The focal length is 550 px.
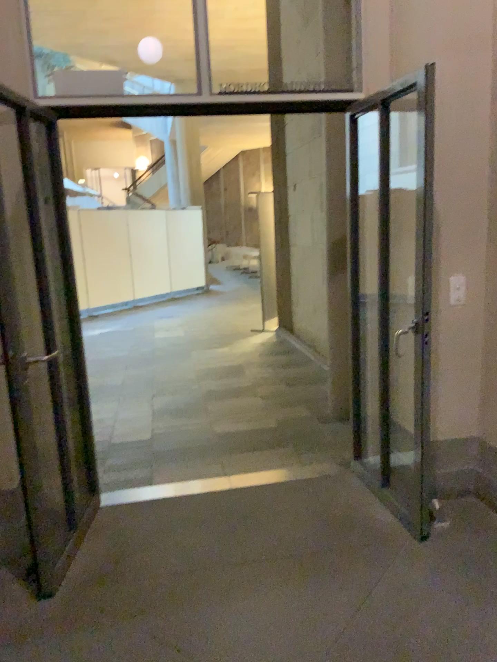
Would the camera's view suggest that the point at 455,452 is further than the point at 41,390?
Yes

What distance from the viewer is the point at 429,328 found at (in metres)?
2.82

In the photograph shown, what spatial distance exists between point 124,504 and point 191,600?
38.0 inches

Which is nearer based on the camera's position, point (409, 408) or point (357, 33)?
point (409, 408)

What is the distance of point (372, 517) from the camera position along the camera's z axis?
2879 millimetres

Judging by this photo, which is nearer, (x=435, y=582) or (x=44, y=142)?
(x=435, y=582)

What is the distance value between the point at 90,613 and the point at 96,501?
888 mm

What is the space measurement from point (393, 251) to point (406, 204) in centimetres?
25

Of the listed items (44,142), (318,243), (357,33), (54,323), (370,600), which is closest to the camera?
(370,600)

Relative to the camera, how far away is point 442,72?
8.73ft

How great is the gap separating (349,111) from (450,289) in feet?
3.56

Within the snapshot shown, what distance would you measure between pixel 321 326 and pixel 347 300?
1.05m

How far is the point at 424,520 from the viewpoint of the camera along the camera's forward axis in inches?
104

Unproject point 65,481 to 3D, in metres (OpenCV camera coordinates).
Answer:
(-0.90, 0.78, 2.72)

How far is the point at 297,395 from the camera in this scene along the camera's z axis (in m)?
4.87

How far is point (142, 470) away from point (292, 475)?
3.16ft

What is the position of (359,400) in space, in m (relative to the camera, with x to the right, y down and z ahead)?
(0.70, 0.48, 3.42)

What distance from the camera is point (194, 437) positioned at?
405 centimetres

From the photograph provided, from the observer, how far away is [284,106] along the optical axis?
3.02 metres

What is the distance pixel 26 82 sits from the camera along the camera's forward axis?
112 inches

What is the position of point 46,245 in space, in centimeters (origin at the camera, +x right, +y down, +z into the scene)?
(-105, -41, 288)

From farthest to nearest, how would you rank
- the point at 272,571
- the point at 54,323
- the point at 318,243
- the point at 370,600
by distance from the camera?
the point at 318,243 → the point at 54,323 → the point at 272,571 → the point at 370,600

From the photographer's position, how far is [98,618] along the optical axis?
2.23 meters
